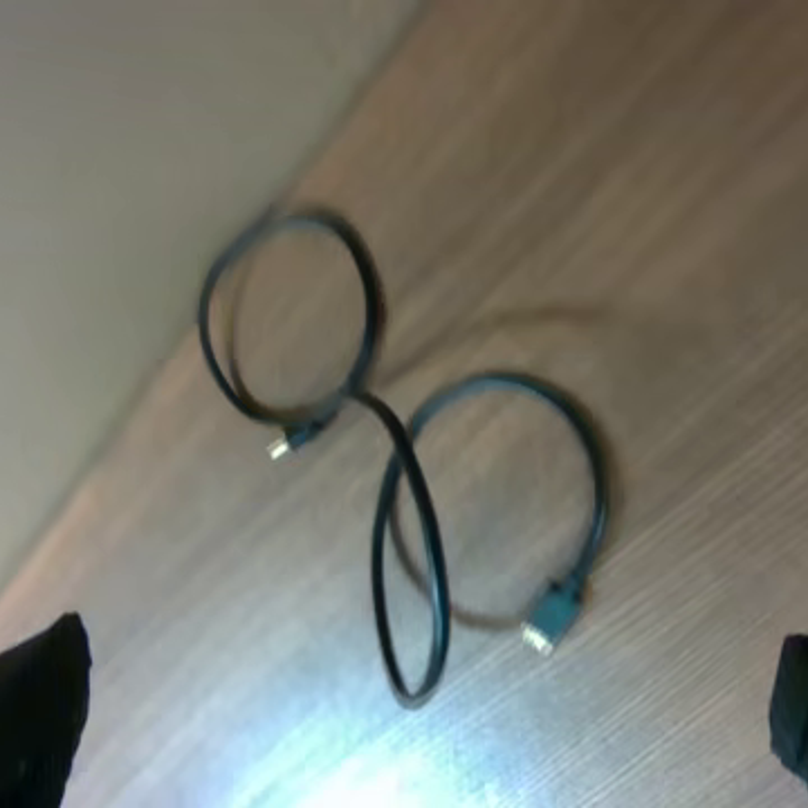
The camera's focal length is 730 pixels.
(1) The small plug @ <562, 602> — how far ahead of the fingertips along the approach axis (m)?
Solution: Approx. 0.151 m.
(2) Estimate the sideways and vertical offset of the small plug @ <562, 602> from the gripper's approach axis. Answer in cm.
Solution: Move 4.5 cm right and 11.5 cm down.
